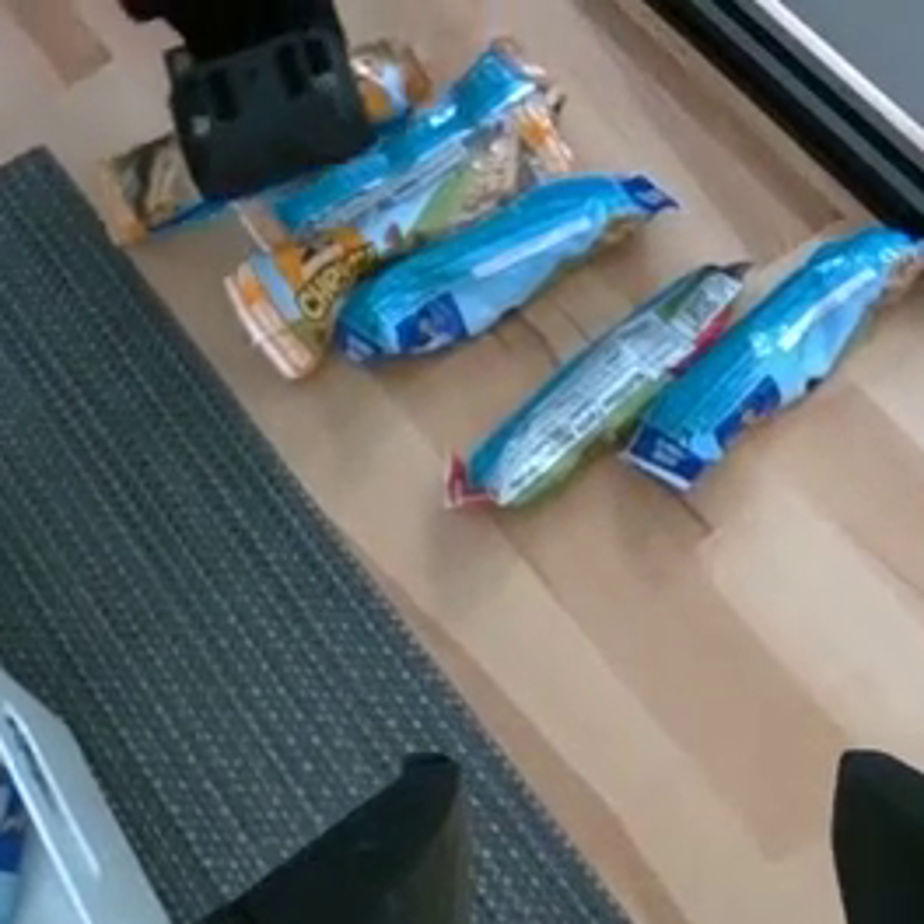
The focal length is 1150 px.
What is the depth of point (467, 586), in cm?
38.2
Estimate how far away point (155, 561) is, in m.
0.391
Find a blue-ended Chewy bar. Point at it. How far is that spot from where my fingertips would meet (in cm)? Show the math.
Where the fingertips would meet: at (677, 814), depth ≈ 10.9 cm
Blue-ended Chewy bar: at (778, 348), depth ≈ 37.8 cm
Ahead = object depth − fingertip depth = 37.8 − 10.9 = 26.9 cm
Right of the fingertips ≈ 6.0 cm
Down from the fingertips ≈ -10.8 cm
Distance = √(ahead² + right² + down²) = √(26.9² + 6.0² + (-10.8)²) = 29.6 cm
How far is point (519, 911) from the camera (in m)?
0.346
